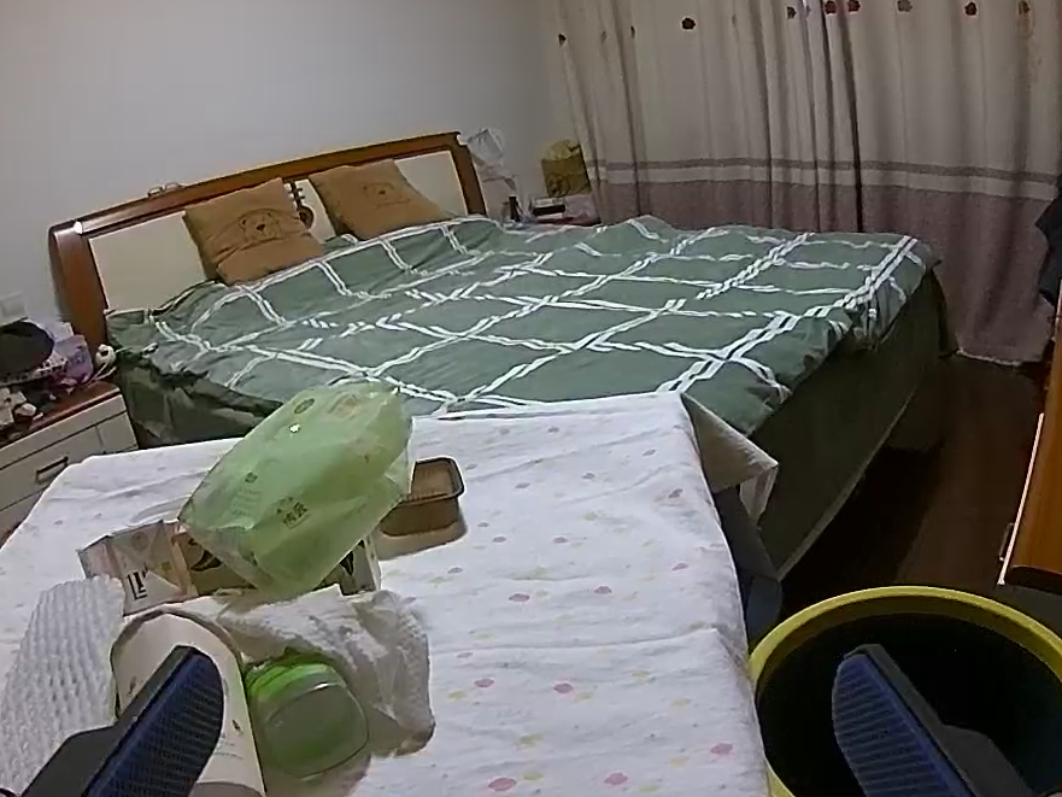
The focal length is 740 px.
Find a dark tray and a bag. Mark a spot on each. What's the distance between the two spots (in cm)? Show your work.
Dark tray: pixel (432, 498), depth ≈ 53.2 cm
Bag: pixel (305, 504), depth ≈ 38.4 cm
Offset across the image ≈ 5.1 cm
Depth offset = 53.2 - 38.4 = 14.8 cm
Total distance = √(offset across the image² + depth offset²) = √(5.1² + 14.8²) = 15.7 cm
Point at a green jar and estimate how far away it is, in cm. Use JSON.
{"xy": [305, 715], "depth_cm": 32.6}
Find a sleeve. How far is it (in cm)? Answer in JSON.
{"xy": [52, 685], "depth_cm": 29.7}
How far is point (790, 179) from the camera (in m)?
2.988
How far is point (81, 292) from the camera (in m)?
2.180
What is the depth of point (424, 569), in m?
0.488
